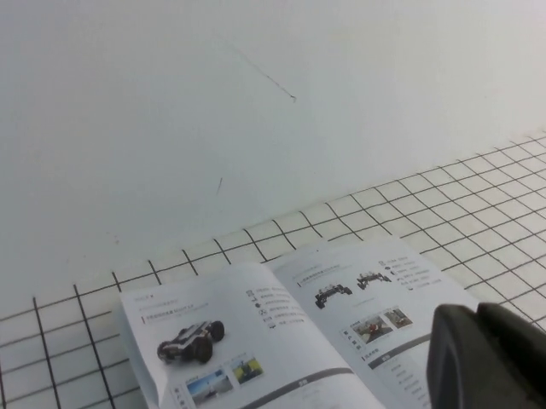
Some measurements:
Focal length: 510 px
Of the book @ (281, 340) and the spot at (113, 255), the one nearer the lens is the book @ (281, 340).
distance from the book @ (281, 340) to the spot at (127, 394) is roughly 16.6cm
Between the spot at (272, 170) and the spot at (127, 394), the lens is nearest to the spot at (127, 394).
In this image, the depth of the spot at (119, 246) is roughly 65.0cm.
The Euclidean distance from the spot at (388, 337) to the spot at (388, 14) measures 40.2cm.
The distance from the camera to the spot at (388, 14) is 66.2cm.
The depth of the spot at (388, 337) is 57.9cm.
